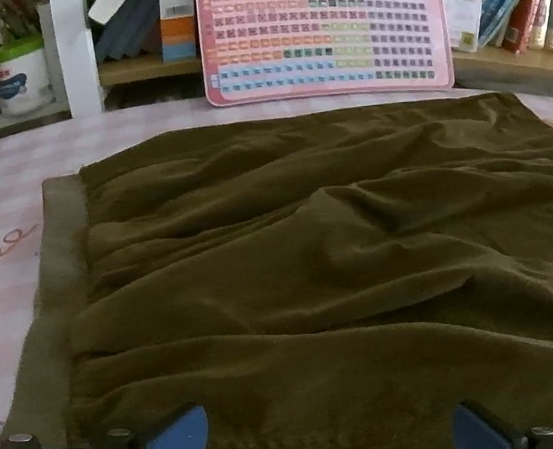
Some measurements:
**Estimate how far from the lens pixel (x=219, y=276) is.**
0.221 meters

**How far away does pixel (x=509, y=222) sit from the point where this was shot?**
0.291 meters

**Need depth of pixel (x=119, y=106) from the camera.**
0.554 meters

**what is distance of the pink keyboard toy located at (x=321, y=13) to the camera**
0.493 meters

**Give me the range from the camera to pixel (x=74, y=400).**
0.174 meters

